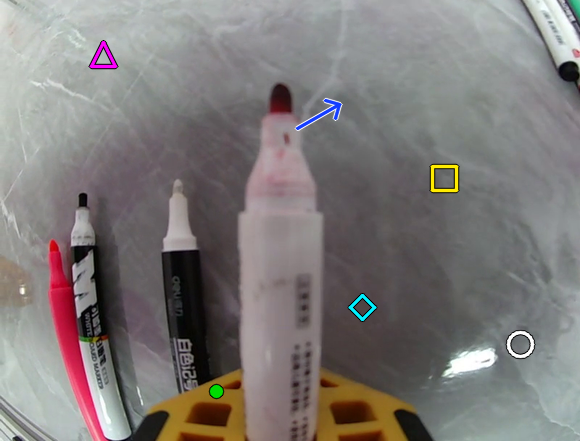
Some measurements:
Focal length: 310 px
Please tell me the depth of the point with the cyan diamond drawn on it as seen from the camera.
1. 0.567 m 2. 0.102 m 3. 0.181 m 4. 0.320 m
2
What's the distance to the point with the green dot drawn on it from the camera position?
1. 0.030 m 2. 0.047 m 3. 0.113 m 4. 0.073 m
4
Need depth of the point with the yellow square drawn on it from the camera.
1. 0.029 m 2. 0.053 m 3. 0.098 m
3
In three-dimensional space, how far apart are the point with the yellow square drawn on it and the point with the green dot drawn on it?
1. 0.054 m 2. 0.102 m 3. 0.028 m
2
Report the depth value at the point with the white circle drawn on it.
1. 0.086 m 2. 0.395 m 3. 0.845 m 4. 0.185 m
1
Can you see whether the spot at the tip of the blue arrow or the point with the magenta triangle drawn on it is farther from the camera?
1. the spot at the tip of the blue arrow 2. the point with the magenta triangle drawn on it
2
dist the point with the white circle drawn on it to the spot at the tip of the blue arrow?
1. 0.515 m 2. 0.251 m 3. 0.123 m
3
